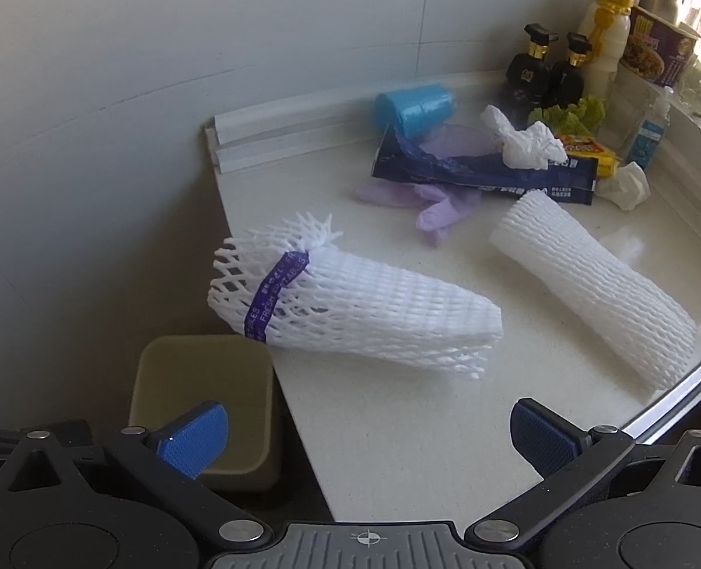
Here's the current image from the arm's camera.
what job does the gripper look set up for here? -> Probably clearing rubbish off the counter
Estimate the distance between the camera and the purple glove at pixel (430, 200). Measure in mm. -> 415 mm
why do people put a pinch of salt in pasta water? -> To season the pasta as it cooks
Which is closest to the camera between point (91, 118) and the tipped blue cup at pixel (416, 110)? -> point (91, 118)
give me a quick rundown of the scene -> A two-jawed gripper is facing a pale counter in a corner, with two white foam mesh sleeves lying on it. Behind them is a cluster of clutter including lilac gloves, crumpled tissues, a dark blue packet and several bottles. A beige bin sits on the left, below the counter edge.
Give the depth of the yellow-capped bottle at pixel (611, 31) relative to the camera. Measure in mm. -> 395 mm
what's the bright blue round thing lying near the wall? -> A blue plastic cup or container on its side
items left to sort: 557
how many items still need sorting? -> 557 items
